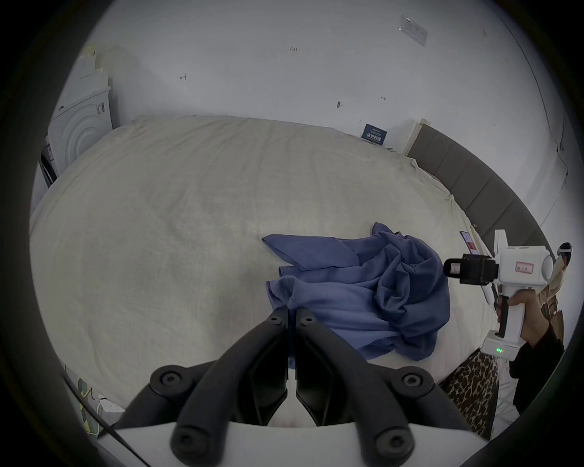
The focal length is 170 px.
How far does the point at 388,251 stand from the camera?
22.9 centimetres

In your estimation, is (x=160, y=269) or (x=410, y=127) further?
(x=410, y=127)

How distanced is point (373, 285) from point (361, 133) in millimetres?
1120

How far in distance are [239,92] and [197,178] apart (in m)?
0.814

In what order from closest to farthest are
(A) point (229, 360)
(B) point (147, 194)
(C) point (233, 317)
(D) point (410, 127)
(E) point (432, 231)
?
1. (A) point (229, 360)
2. (C) point (233, 317)
3. (B) point (147, 194)
4. (E) point (432, 231)
5. (D) point (410, 127)

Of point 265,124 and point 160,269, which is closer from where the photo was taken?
point 160,269

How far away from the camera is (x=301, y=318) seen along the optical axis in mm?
90

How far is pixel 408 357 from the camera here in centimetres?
17.3

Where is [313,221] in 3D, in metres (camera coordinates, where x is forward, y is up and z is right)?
(0.325, 0.024, 0.040)

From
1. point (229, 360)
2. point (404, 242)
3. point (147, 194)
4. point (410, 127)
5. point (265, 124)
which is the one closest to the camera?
point (229, 360)

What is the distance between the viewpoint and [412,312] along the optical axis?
0.527 feet

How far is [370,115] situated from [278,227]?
42.84 inches

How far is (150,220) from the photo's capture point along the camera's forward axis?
0.789 feet

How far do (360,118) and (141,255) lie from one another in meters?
1.240

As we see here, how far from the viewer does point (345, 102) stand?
2.692 ft

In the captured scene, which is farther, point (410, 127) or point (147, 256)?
point (410, 127)

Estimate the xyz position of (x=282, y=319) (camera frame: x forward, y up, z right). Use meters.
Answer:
(0.090, -0.049, -0.006)

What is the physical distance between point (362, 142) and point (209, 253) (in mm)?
992

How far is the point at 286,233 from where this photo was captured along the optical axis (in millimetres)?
291

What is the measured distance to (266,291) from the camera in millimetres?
219

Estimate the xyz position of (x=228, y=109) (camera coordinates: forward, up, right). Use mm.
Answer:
(817, 749, -387)

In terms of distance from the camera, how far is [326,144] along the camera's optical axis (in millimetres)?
651

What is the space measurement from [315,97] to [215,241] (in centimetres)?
101.6
